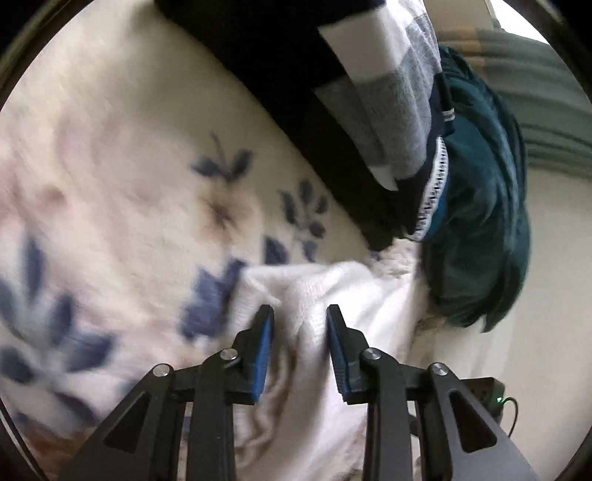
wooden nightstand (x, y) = can't see any wooden nightstand
teal garment (x, y) = (481, 221)
